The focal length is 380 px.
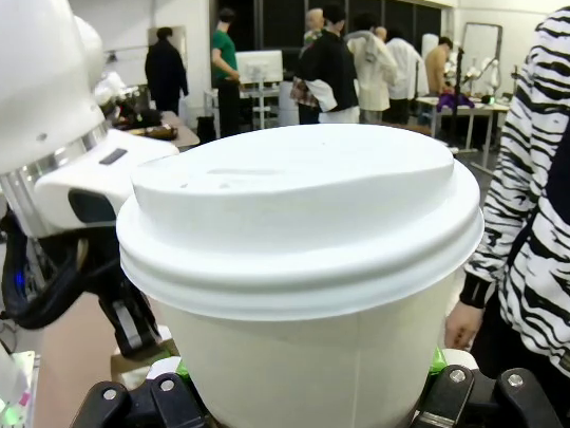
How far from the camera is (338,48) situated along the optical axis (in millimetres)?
2811

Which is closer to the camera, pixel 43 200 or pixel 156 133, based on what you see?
pixel 43 200

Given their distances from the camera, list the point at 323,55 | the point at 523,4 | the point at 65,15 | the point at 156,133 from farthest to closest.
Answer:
the point at 523,4 > the point at 323,55 > the point at 156,133 > the point at 65,15

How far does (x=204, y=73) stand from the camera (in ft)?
19.978

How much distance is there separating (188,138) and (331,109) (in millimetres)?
1337

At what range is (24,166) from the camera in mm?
197

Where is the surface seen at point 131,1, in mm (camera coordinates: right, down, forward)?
(-2468, -3414, 5173)

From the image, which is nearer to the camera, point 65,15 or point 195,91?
point 65,15

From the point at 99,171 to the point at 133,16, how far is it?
641.7cm

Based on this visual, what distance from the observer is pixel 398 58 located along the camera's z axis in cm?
400.7

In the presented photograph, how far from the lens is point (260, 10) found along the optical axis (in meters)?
5.925

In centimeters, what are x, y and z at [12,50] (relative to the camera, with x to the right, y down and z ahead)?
(-15.8, -9.6, 16.8)

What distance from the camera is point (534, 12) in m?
4.643

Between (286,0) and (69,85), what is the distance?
685.6 centimetres

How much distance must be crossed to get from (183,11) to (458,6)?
5.233 metres

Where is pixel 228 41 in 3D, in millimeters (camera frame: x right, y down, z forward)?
(-641, -1947, 4026)

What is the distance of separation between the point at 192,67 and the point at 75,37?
6.382 metres

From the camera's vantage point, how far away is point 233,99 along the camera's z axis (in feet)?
13.974

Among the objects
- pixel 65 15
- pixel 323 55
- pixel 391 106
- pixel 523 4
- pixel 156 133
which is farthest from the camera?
pixel 523 4

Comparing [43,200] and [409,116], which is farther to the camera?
[409,116]

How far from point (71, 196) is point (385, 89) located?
3437 millimetres

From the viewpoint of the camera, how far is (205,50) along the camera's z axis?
595.3cm

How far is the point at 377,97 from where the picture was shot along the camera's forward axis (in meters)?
3.255
